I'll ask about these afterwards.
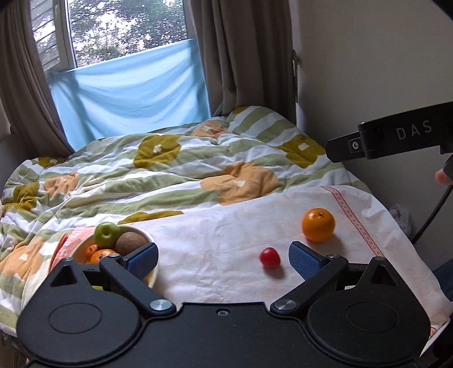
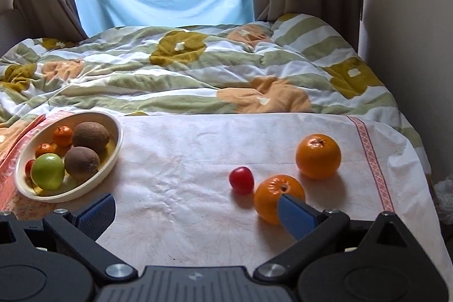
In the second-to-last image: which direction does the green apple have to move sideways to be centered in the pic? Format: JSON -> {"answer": "right"}
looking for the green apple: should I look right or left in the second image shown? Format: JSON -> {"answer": "left"}
